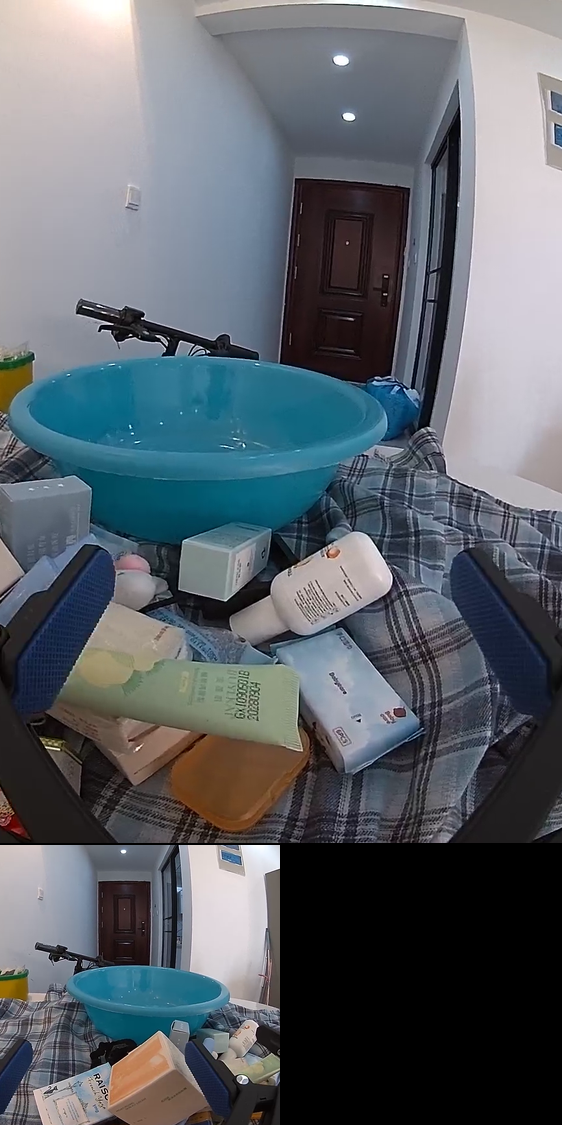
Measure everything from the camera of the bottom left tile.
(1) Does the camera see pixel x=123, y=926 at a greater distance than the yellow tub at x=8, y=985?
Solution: Yes
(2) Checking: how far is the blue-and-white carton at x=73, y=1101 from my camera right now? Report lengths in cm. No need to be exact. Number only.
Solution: 14
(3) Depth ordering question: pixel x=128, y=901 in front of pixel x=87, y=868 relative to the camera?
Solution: No
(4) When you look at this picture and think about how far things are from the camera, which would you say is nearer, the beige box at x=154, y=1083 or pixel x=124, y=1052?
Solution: beige box at x=154, y=1083
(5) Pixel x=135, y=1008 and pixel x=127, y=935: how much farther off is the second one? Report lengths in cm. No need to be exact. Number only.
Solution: 394
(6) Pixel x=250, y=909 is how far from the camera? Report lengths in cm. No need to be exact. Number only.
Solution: 153
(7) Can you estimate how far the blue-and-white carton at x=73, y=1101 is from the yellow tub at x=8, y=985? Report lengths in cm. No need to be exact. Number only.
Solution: 43
